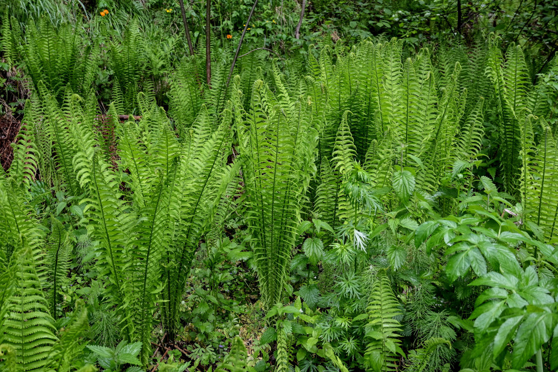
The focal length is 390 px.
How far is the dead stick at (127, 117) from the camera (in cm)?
376.6
